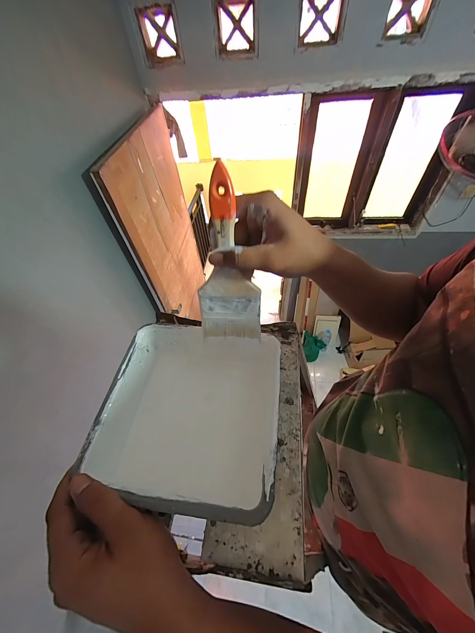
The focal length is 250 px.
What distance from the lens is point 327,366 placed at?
7.928ft

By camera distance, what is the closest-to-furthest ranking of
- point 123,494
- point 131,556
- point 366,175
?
point 131,556, point 123,494, point 366,175

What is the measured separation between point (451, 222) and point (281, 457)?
6.620 ft

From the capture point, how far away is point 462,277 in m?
0.233

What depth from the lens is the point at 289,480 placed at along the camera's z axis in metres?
0.287

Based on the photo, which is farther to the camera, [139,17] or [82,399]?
[139,17]

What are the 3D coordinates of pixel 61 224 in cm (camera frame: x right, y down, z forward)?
(-79.3, -41.4, 111.0)

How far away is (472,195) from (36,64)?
2.117 metres

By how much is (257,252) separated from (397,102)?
1.572m

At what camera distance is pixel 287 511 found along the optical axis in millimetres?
270

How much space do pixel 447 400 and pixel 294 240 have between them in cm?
18.9

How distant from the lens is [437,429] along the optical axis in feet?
0.659

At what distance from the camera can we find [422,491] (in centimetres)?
20.2

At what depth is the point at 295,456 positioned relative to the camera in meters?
0.300

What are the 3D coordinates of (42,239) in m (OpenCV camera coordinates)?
(-0.893, -0.354, 1.126)

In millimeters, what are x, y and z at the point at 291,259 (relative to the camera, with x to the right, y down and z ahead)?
(56, -58, 251)

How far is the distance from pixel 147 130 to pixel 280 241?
4.341 ft

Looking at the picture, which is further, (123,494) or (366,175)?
(366,175)

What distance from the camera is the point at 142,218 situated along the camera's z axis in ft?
3.765

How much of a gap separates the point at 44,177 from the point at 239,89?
1.046m

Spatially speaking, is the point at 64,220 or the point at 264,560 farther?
the point at 64,220

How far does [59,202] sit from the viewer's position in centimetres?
103.2

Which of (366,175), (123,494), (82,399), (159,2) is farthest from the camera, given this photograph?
(366,175)
